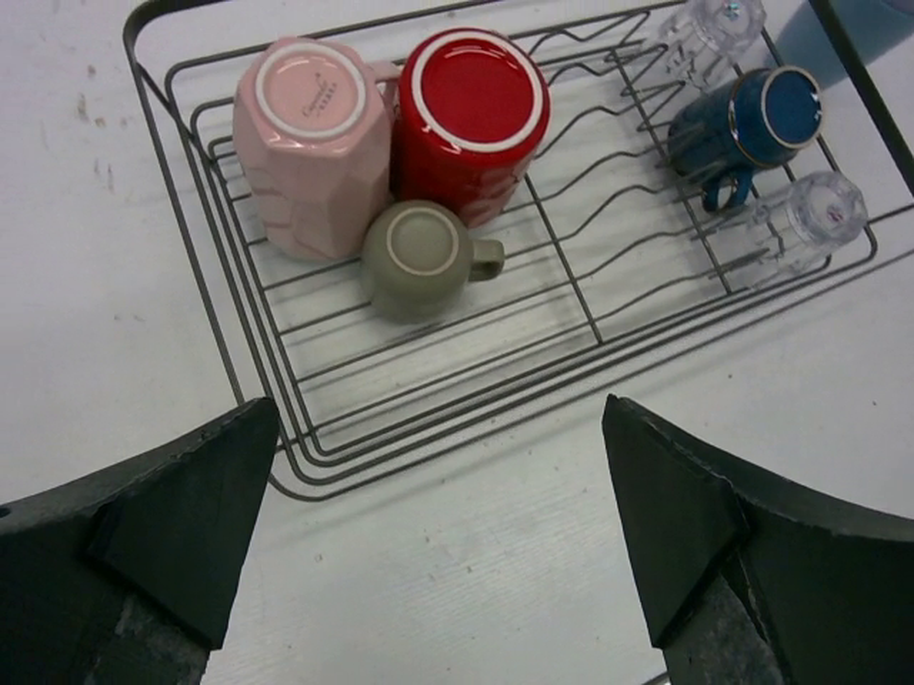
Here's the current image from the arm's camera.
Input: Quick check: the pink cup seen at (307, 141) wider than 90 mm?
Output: no
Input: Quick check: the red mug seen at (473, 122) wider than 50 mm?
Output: yes
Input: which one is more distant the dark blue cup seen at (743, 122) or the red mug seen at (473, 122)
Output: Between the dark blue cup seen at (743, 122) and the red mug seen at (473, 122), the more distant from the lens is the dark blue cup.
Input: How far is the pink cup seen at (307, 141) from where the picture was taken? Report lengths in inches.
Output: Along the camera's viewing axis, the pink cup seen at (307, 141) is 9.4 in out.
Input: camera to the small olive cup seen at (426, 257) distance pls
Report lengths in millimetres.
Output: In this image, the depth of the small olive cup seen at (426, 257) is roughly 302 mm.
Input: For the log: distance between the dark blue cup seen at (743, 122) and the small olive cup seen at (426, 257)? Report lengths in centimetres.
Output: From the dark blue cup seen at (743, 122) to the small olive cup seen at (426, 257) it is 21.8 cm.
